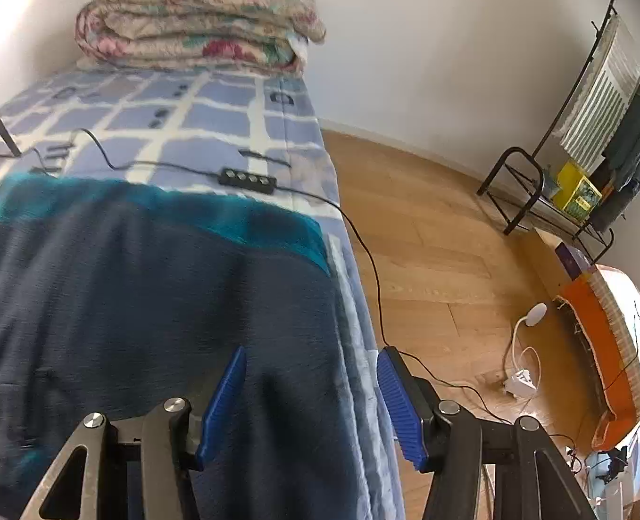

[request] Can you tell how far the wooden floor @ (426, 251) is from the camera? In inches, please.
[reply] 35.4
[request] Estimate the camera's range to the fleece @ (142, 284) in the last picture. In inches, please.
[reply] 5.0
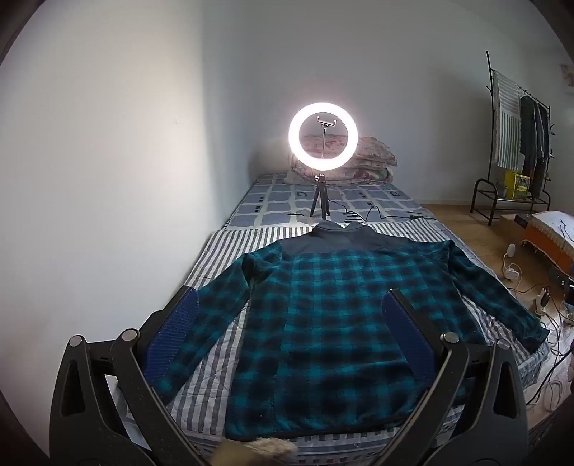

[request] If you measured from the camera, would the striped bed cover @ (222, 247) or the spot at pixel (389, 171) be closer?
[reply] striped bed cover @ (222, 247)
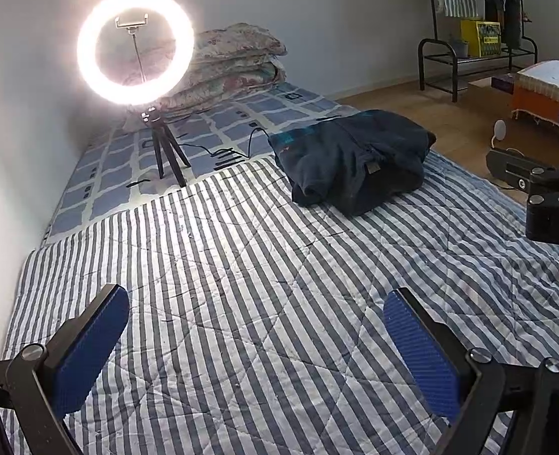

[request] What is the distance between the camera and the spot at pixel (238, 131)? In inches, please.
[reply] 37.6
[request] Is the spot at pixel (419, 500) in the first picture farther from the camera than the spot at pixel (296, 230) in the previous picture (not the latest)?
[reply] no
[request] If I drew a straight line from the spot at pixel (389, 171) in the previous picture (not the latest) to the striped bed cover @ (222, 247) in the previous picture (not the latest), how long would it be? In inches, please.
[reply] 47.8
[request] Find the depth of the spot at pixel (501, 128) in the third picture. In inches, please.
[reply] 45.9
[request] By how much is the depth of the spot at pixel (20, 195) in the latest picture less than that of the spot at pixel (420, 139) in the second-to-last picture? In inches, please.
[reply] 39.1
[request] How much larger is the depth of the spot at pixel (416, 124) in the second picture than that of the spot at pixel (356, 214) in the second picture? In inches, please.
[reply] 23.1
